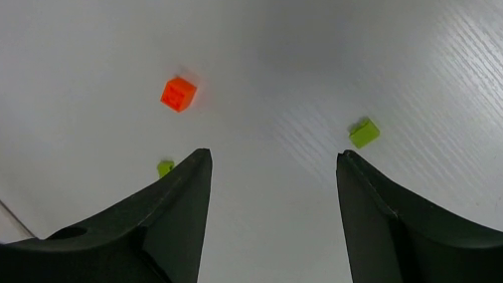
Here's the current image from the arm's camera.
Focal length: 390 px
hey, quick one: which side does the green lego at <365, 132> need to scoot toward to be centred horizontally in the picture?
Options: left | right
left
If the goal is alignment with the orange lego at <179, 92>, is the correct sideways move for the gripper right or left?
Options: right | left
left
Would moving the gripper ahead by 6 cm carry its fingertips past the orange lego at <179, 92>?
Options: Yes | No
No
